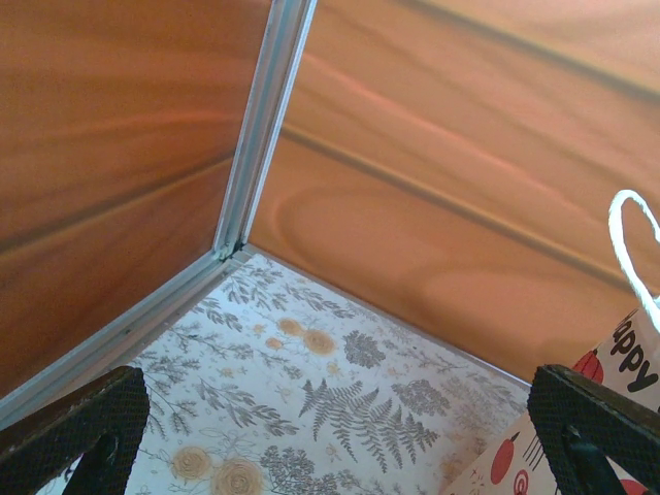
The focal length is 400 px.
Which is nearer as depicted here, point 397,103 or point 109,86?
point 109,86

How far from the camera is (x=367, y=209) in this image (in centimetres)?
57.8

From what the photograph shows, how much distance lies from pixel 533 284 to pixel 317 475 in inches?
15.02

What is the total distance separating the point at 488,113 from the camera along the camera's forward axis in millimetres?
485

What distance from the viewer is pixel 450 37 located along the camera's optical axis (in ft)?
1.52

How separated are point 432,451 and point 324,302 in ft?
0.76

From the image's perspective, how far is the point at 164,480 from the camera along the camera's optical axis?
30.7cm

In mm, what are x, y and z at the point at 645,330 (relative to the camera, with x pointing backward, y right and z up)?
(-208, 165, -44)

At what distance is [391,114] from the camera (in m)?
0.52

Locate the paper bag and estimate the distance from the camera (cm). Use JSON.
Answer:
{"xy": [619, 351], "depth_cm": 22.1}

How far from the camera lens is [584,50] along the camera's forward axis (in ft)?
1.43

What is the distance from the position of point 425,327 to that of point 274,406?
0.999 ft

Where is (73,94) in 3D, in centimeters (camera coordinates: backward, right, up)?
(-27.6, -17.8, 10.6)

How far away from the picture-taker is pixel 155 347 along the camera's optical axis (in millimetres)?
405

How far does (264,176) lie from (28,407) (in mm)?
390

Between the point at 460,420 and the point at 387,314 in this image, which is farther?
the point at 387,314

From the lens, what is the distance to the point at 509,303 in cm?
56.9

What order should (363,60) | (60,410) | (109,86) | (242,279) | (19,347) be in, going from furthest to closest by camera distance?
(242,279) → (363,60) → (19,347) → (109,86) → (60,410)
